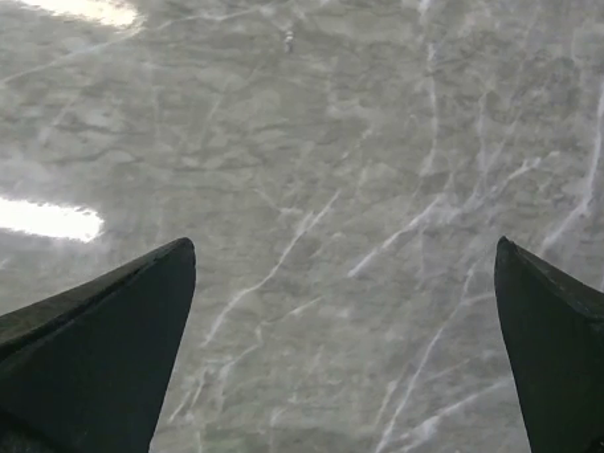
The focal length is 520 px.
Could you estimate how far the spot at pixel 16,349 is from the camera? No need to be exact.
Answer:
81 millimetres
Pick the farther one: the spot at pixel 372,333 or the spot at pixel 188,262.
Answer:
the spot at pixel 372,333
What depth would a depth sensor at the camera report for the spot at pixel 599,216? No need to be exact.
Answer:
357 millimetres
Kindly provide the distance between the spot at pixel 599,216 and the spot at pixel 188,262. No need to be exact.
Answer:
322 millimetres
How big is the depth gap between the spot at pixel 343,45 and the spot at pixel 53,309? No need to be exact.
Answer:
215 millimetres
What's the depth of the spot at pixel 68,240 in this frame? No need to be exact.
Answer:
327 millimetres
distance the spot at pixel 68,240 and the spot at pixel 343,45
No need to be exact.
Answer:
203 millimetres
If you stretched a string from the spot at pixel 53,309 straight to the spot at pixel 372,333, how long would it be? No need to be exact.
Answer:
280 millimetres
